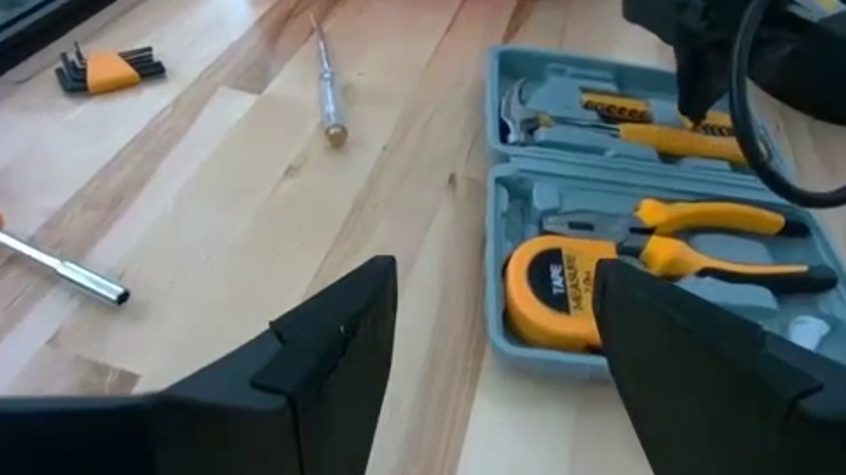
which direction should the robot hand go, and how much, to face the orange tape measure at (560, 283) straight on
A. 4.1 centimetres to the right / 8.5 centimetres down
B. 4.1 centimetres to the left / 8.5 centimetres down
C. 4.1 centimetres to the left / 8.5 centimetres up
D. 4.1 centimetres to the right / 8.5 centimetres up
A. 4.1 centimetres to the right / 8.5 centimetres down
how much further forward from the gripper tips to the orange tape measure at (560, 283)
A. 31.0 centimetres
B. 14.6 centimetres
B. 14.6 centimetres
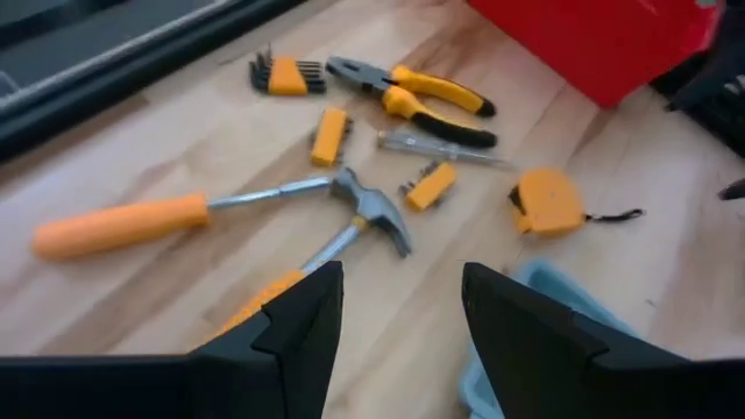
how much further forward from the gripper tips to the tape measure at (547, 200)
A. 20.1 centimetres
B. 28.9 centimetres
A. 20.1 centimetres
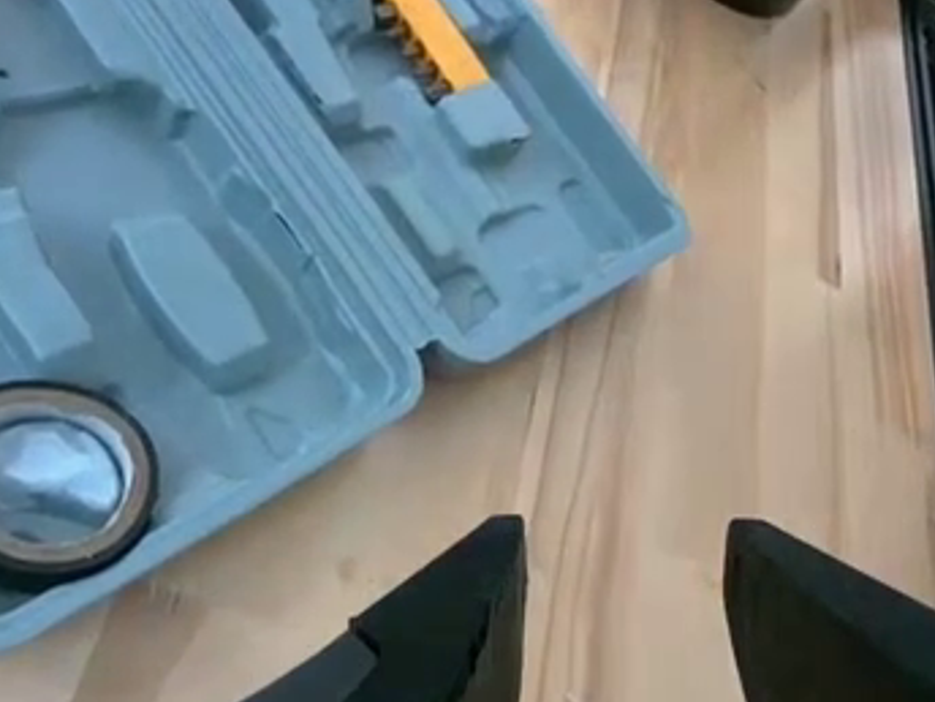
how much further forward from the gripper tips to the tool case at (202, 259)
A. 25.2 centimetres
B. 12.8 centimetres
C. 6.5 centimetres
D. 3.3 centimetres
B. 12.8 centimetres
